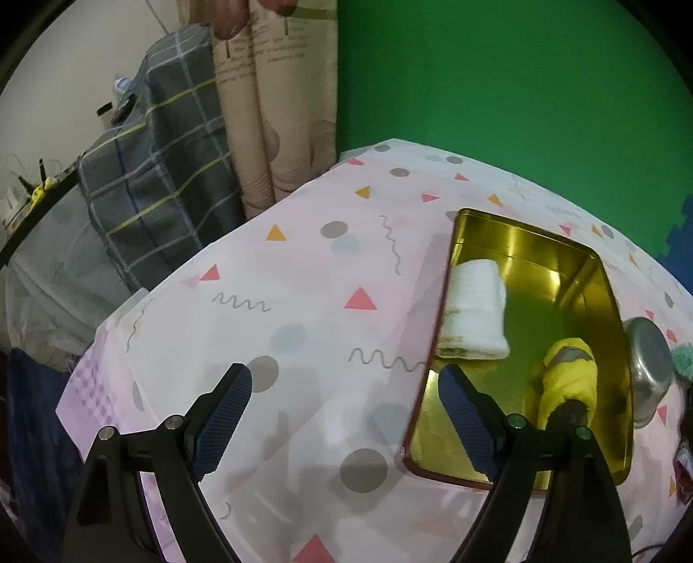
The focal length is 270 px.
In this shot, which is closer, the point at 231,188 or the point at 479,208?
the point at 479,208

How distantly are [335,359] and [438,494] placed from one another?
12.8cm

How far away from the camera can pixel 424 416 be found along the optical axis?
16.6cm

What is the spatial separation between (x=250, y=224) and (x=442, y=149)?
1.299 ft

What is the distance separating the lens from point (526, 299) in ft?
0.714

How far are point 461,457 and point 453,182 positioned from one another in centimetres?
37.0

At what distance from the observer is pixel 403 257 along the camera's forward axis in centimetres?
26.5

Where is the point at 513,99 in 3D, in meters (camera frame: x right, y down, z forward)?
(0.286, -0.328, 0.293)

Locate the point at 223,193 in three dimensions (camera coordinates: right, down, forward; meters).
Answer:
(-0.327, -0.269, 0.627)

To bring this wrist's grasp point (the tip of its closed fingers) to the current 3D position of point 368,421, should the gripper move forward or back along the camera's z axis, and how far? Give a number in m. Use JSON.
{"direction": "forward", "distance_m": 0.039}

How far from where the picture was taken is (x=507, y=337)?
7.78 inches

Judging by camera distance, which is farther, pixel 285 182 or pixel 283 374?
pixel 285 182

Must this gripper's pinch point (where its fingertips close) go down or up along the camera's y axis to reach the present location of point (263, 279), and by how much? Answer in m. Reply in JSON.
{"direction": "up", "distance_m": 0.049}

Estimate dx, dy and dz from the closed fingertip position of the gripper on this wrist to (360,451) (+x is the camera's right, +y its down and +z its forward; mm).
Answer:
(10, 71, 27)

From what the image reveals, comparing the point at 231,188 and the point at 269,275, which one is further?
the point at 231,188

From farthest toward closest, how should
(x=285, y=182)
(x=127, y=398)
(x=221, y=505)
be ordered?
(x=285, y=182) → (x=127, y=398) → (x=221, y=505)

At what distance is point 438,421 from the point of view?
0.535 ft

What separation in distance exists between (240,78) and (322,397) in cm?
45.1

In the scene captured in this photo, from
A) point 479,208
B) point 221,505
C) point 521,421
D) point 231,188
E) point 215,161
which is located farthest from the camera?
point 231,188

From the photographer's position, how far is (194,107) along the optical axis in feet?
1.489

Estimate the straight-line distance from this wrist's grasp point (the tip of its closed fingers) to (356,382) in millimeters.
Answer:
66

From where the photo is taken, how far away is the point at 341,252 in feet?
0.908

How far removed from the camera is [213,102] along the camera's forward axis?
0.487 m

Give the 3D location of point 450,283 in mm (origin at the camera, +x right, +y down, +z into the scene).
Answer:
(84, -8, 202)

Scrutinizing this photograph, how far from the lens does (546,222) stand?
0.294 meters

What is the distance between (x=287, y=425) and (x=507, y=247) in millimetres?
269

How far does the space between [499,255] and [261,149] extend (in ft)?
1.306
